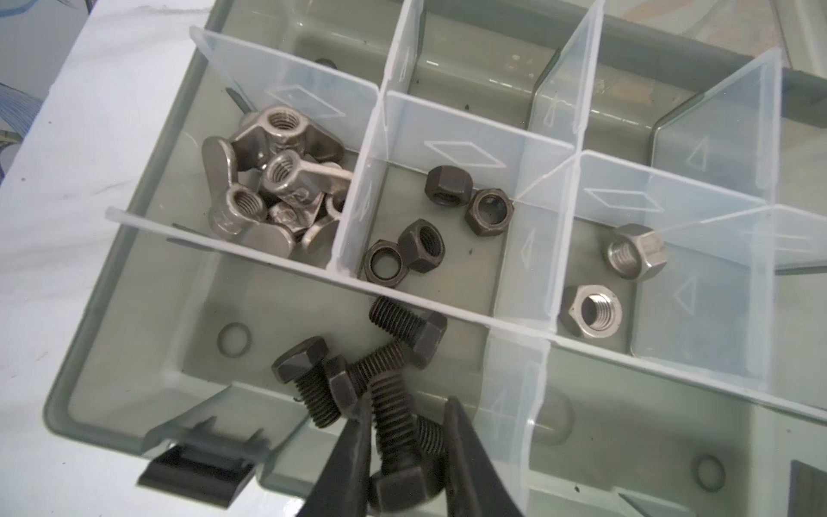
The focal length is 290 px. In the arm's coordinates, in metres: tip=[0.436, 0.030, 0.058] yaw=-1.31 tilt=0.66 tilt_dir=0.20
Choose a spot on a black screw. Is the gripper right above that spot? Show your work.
Black screw: at (392, 425)
Going straight down, the gripper lands at: (406, 419)
Gap right in the image ≈ -0.004 m
Gap up in the image ≈ 0.003 m
Image right, in the arm's axes = (cos(yaw), sin(yaw)) = (cos(-1.31), sin(-1.31)) = (0.258, -0.966)
Image up, in the arm's axes = (-sin(yaw), cos(yaw)) = (0.966, 0.258)
Move = gap right × image right + gap up × image up = -0.004 × (0.258, -0.966) + 0.003 × (0.966, 0.258) = (0.002, 0.005) m
New position = tip + move = (0.436, 0.030) + (0.002, 0.005) = (0.438, 0.035) m
Length of the move = √(0.002² + 0.005²) = 0.005 m
Lined up (within 0.02 m)? 0.005 < 0.02, so yes
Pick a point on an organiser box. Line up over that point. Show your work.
Organiser box: at (88, 403)
Going straight down, the gripper lands at: (406, 419)
Gap right in the image ≈ -0.105 m
Gap up in the image ≈ 0.004 m
Image right, in the arm's axes = (cos(yaw), sin(yaw)) = (cos(-1.31), sin(-1.31)) = (0.258, -0.966)
Image up, in the arm's axes = (-sin(yaw), cos(yaw)) = (0.966, 0.258)
Move = gap right × image right + gap up × image up = -0.105 × (0.258, -0.966) + 0.004 × (0.966, 0.258) = (-0.023, 0.102) m
New position = tip + move = (0.436, 0.030) + (-0.023, 0.102) = (0.413, 0.132) m
Length of the move = √((-0.023)² + 0.102²) = 0.105 m
Lined up already (within 0.02 m)? 0.105 ≥ 0.02, so no
